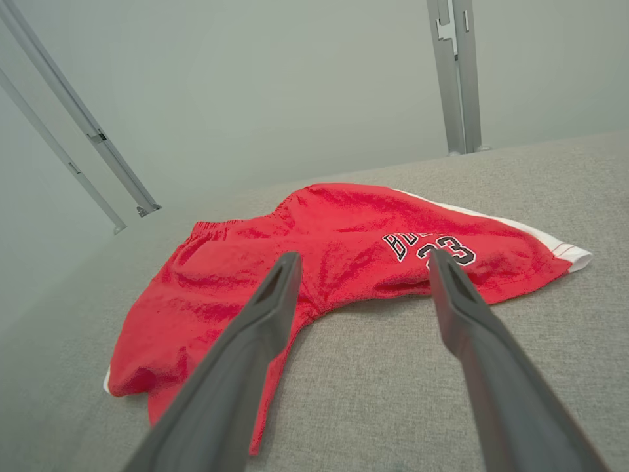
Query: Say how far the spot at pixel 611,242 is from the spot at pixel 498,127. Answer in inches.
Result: 20.3
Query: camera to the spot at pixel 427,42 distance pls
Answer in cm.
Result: 59.5
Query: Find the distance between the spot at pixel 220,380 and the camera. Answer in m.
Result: 0.068
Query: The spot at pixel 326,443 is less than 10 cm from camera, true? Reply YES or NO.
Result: NO
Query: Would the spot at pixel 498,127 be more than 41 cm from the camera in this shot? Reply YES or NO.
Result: YES
